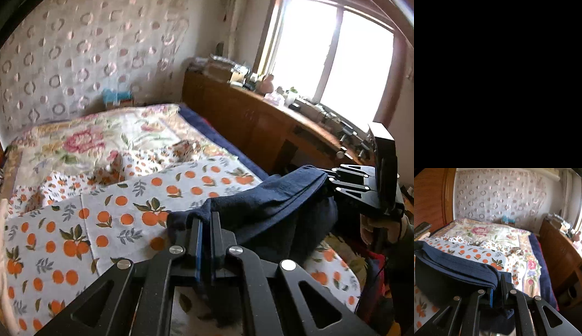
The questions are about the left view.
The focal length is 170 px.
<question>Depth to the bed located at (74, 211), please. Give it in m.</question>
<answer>0.21 meters</answer>
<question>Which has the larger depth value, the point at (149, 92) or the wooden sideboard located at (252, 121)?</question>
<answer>the point at (149, 92)</answer>
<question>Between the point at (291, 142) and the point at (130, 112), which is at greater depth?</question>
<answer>the point at (291, 142)</answer>
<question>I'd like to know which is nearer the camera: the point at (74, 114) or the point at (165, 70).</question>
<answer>the point at (74, 114)</answer>
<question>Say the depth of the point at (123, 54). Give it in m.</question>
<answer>1.34 meters</answer>
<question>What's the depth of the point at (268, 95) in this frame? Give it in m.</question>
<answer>1.35 meters</answer>
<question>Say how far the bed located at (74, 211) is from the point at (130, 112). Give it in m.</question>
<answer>1.12 meters</answer>
